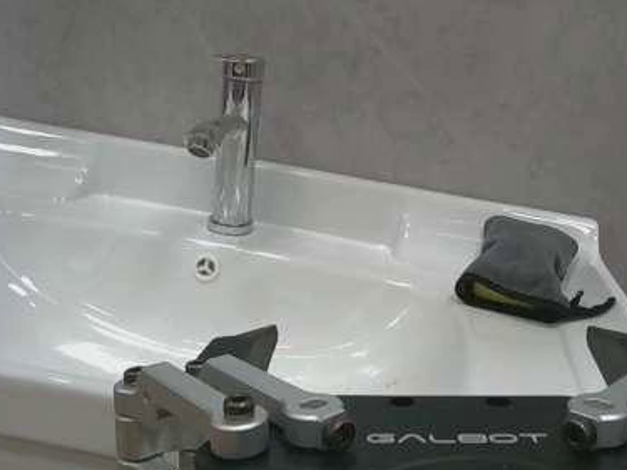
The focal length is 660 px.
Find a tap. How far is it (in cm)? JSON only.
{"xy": [239, 99], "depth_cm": 66.9}
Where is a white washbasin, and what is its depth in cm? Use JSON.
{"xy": [39, 250], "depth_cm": 66.1}
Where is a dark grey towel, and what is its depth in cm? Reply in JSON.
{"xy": [515, 276], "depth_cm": 59.7}
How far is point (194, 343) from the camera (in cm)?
64.5
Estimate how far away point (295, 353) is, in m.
0.64
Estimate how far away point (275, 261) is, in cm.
66.7
